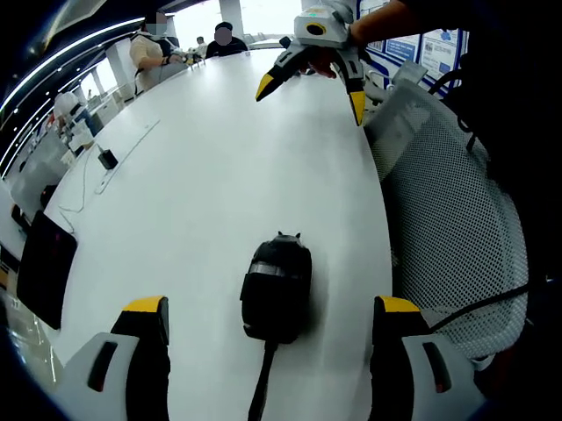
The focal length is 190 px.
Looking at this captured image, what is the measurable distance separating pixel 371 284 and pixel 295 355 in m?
0.118

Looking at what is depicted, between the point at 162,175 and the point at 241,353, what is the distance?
0.326 m

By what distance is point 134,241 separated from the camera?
0.760 feet

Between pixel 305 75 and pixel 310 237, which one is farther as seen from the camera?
pixel 305 75

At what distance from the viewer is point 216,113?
0.430 meters

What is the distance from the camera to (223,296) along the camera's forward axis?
7.52 inches

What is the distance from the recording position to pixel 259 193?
267 millimetres

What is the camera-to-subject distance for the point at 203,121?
0.410m

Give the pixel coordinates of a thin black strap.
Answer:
(262, 386)

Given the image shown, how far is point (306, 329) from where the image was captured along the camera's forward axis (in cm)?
16.8

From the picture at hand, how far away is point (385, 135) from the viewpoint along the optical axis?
1.022 feet

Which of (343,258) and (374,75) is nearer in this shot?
(343,258)

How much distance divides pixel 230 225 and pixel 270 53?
149.6cm

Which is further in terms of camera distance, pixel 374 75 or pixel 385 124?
pixel 374 75

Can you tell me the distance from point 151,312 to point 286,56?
33.9 centimetres

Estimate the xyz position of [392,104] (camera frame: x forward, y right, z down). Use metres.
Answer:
(0.266, 0.225, -0.212)

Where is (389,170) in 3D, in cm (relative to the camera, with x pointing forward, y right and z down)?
(28.9, 20.6, -7.8)

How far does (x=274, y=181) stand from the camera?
277mm
